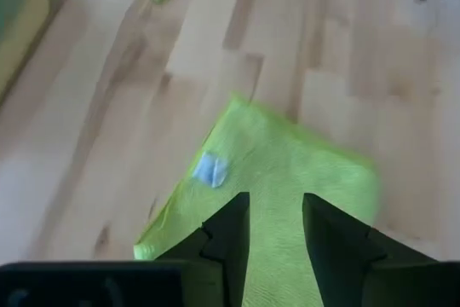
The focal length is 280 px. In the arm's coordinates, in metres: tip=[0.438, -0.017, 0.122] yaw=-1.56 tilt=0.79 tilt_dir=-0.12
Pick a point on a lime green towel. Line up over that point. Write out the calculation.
Lime green towel: pixel (284, 165)
Going straight down, the gripper lands at: (247, 242)
Offset right in the picture ≈ 0.032 m
Offset up in the picture ≈ 0.064 m
Picture right, in the arm's axes = (cos(yaw), sin(yaw)) = (cos(-1.56), sin(-1.56)) = (0.011, -1.000)
Picture up, in the arm's axes = (-sin(yaw), cos(yaw)) = (1.000, 0.011)
Move = offset right × picture right + offset up × picture up = 0.032 × (0.011, -1.000) + 0.064 × (1.000, 0.011) = (0.064, -0.031) m
Goal = tip + move = (0.438, -0.017) + (0.064, -0.031) = (0.502, -0.048) m
Length of the move = √(0.064² + (-0.031)²) = 0.071 m
Lined up before the move (within 0.02 m)? 0.071 ≥ 0.02, so no
